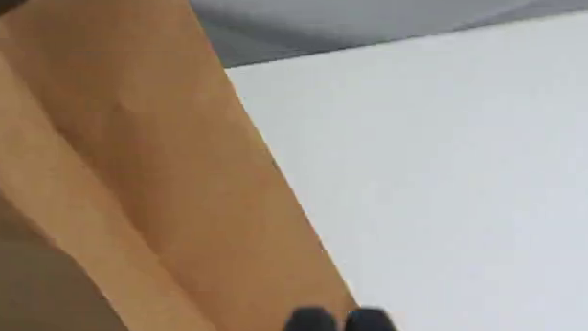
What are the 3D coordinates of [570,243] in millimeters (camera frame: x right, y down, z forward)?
(157, 44, 490)

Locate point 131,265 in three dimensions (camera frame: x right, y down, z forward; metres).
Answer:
(-0.066, 0.041, 0.362)

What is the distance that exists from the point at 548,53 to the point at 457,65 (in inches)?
2.61

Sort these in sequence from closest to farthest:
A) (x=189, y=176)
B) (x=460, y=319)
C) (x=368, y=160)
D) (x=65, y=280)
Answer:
1. (x=65, y=280)
2. (x=189, y=176)
3. (x=460, y=319)
4. (x=368, y=160)

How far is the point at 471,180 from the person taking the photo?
0.553 m

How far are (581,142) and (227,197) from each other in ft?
0.839

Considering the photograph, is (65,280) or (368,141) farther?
(368,141)

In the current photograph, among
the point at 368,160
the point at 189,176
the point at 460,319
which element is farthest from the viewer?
the point at 368,160

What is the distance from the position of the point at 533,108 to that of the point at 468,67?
0.074m

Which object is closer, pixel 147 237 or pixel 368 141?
pixel 147 237

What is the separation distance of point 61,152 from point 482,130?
326 millimetres

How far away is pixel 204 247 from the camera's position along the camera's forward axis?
409mm

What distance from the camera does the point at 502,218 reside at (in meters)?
0.521

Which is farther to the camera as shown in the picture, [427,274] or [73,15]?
[427,274]

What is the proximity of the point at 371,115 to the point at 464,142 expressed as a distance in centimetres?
8.3

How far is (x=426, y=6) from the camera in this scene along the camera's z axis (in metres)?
1.001

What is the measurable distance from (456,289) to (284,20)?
56.4cm

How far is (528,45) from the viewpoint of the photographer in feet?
2.069

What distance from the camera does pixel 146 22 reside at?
1.131 feet

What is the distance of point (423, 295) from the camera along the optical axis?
1.646ft

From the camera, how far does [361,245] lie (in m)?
0.546

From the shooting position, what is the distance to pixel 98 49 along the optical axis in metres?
0.341

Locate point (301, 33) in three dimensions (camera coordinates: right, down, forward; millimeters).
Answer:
(8, -153, 1009)
